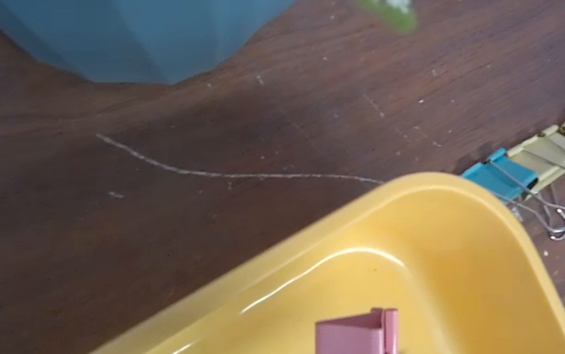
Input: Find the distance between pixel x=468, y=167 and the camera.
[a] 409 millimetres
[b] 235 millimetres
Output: [b]
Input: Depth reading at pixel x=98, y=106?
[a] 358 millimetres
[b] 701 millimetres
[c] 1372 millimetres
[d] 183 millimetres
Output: [d]
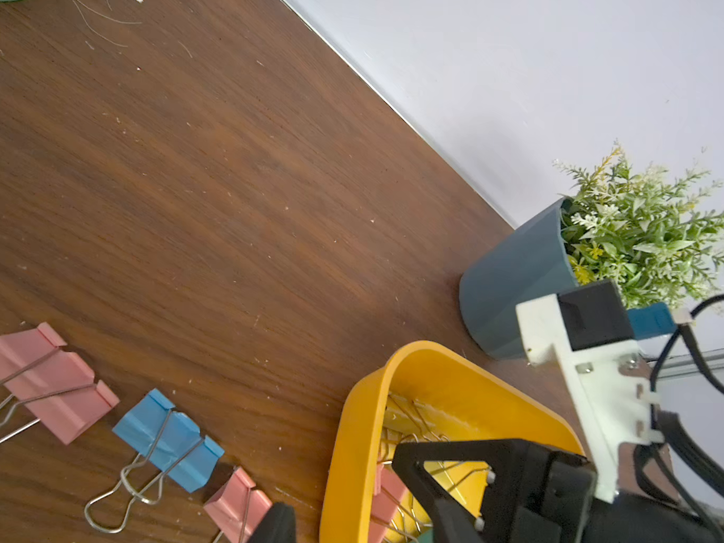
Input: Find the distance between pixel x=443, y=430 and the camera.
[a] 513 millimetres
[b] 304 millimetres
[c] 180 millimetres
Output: [b]
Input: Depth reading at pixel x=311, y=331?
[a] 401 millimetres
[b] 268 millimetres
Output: [b]
